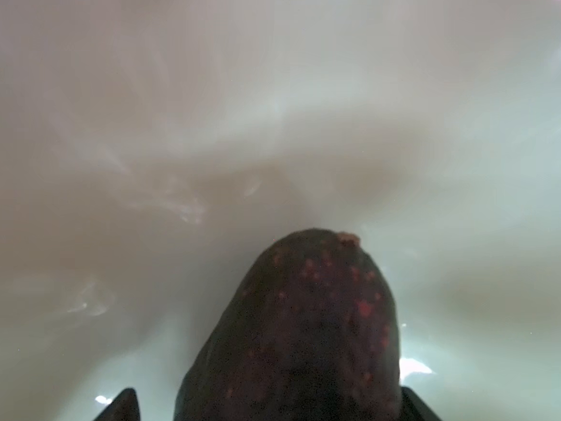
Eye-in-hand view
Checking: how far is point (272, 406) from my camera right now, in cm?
6.4 cm.
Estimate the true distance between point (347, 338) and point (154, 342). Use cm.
8.0 cm.
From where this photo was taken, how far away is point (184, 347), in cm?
11.7 cm.
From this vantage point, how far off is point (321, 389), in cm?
6.6 cm.
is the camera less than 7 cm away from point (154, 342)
No.
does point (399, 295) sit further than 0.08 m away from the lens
Yes.
